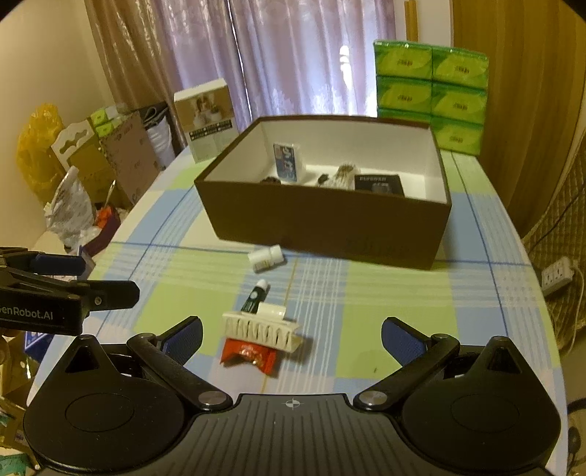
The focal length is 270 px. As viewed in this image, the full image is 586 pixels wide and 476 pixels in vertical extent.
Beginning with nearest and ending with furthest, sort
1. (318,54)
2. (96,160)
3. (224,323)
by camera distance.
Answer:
1. (224,323)
2. (96,160)
3. (318,54)

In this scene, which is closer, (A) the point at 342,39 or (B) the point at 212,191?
(B) the point at 212,191

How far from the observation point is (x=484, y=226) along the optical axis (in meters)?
0.385

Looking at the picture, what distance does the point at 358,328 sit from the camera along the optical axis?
0.314 m

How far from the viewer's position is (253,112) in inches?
57.02

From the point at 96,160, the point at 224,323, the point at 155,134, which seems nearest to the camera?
the point at 224,323

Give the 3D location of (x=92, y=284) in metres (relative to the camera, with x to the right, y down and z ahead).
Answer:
(-0.119, 0.018, 0.131)

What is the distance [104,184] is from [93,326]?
3.230 feet

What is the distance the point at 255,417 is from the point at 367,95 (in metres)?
1.566

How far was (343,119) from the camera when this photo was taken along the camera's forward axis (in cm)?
46.6

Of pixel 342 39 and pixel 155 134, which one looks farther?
pixel 155 134

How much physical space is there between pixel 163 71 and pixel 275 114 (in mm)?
760

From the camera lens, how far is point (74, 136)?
1062 mm

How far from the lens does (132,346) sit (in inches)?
3.08

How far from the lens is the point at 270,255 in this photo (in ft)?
1.281

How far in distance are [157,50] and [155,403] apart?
71.81 inches

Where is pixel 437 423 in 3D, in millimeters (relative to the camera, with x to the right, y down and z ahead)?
(31, 36, 44)

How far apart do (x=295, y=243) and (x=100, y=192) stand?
1.175 metres

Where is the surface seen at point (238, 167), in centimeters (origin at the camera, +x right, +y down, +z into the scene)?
(-9.8, -15.6, 47.5)

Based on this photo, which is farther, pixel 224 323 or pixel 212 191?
pixel 212 191

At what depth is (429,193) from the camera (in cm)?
42.8

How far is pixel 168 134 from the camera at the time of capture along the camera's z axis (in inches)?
56.80

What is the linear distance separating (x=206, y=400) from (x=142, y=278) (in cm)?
43.6
